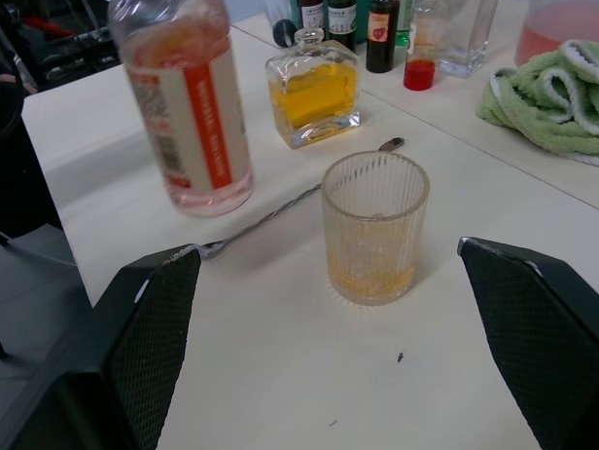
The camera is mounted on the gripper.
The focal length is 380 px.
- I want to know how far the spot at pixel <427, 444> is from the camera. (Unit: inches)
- 8.7 in
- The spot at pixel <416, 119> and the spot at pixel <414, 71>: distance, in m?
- 0.076 m
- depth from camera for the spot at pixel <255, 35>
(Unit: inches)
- 26.7 in
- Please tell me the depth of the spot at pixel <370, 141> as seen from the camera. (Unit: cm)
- 43.6 cm
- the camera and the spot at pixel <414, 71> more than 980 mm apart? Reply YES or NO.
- NO
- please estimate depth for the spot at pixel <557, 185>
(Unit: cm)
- 35.7 cm
